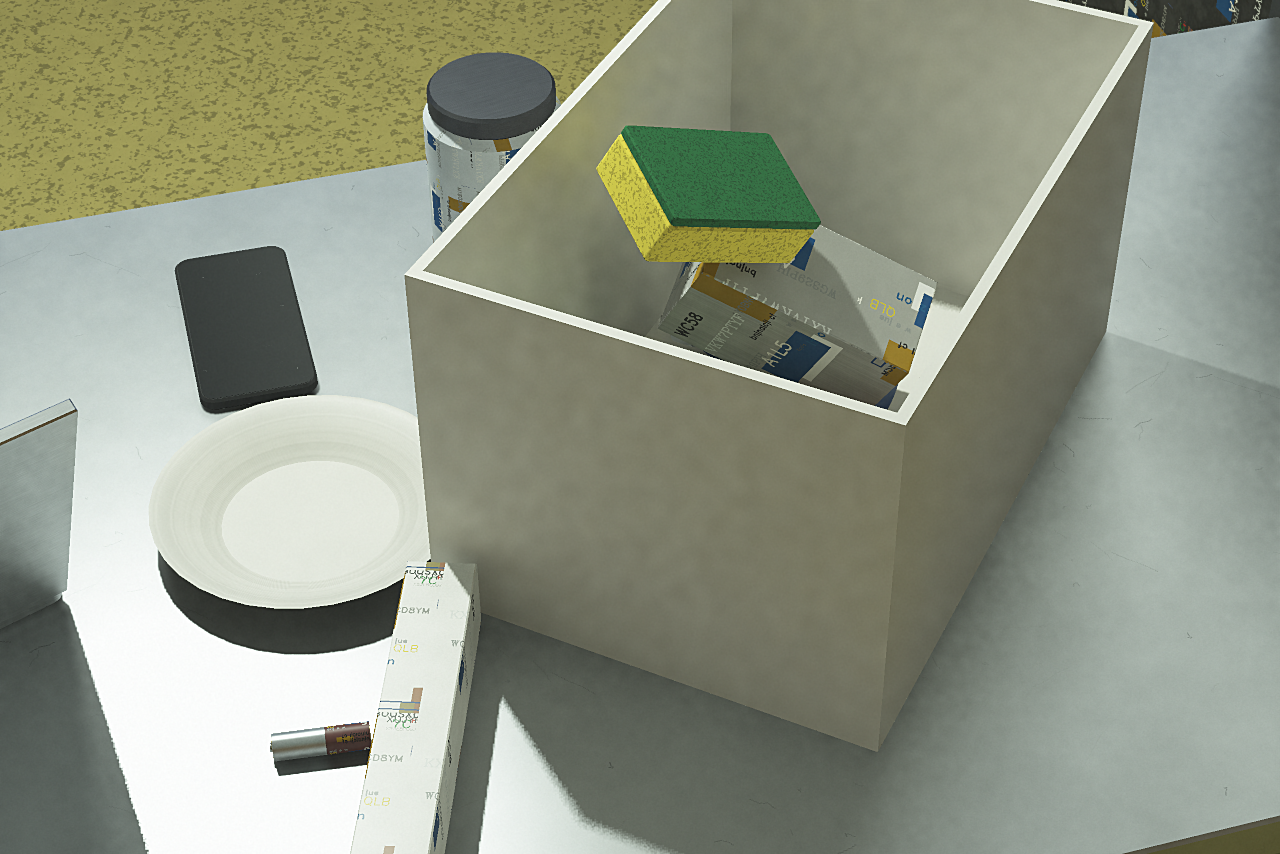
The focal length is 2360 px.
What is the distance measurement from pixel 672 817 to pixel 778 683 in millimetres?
90

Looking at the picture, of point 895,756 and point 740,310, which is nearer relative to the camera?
point 895,756

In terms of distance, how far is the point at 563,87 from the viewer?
2861 millimetres

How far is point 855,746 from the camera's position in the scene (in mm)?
1207

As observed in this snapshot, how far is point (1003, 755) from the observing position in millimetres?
1202

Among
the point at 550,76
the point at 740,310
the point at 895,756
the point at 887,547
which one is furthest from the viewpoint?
the point at 550,76

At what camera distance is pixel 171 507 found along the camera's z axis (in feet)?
4.339

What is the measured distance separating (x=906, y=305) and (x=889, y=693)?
0.755 feet

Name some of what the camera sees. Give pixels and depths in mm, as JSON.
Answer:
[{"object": "sponge", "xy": [707, 195], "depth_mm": 1212}, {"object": "phone", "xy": [244, 328], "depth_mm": 1458}]

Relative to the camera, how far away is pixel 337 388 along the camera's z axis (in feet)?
4.680

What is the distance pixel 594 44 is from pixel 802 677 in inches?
72.63

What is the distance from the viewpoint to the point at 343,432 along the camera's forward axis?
137.7cm

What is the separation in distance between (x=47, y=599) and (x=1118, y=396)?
2.072ft

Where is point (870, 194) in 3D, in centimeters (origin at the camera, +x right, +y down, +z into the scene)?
(14.3, -14.5, 147.1)

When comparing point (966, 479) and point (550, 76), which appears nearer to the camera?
point (966, 479)

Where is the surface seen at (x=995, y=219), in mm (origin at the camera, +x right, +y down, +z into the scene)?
(216, -126, 1439)

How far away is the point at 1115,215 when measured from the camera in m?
1.378

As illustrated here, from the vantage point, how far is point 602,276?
1.365 meters
